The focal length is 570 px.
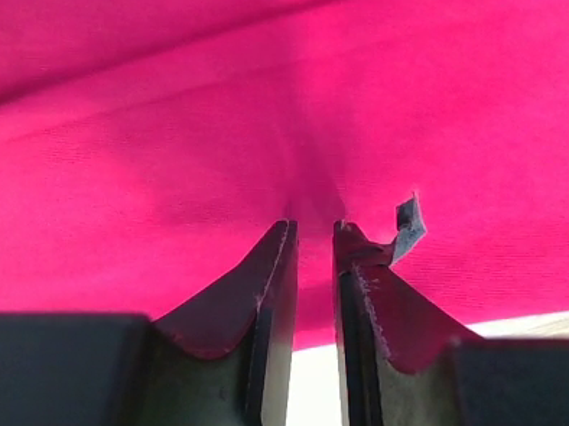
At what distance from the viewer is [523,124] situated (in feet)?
0.467

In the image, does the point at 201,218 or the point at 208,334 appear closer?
the point at 208,334

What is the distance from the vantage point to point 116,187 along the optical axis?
15.4cm

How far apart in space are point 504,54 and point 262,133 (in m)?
0.063

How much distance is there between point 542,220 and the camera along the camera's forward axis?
15.8 centimetres

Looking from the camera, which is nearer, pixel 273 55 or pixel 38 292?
pixel 273 55

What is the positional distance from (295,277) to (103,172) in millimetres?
57

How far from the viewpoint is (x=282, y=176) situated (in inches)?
6.00

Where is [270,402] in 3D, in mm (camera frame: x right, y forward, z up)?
(-2, 98, -32)

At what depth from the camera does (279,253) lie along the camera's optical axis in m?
0.121

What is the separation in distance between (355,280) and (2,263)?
114 mm

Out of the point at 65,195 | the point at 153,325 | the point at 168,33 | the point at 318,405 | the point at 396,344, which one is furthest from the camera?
the point at 318,405

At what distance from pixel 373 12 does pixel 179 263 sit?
3.54 inches

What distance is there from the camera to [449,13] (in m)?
0.126

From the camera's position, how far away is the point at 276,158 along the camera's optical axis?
5.84 inches

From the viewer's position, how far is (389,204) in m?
0.156

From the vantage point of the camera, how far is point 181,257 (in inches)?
6.60

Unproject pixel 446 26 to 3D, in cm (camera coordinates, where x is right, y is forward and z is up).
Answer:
(3.8, 12.8, 4.4)

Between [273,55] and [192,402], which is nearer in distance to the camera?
[192,402]

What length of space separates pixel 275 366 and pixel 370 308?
2.5 centimetres

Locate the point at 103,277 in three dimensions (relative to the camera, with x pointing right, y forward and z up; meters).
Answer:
(-0.053, 0.173, -0.019)

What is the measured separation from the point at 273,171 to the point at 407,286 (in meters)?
0.061

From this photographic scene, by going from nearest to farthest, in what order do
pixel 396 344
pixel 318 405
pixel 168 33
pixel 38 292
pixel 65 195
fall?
pixel 396 344
pixel 168 33
pixel 65 195
pixel 38 292
pixel 318 405
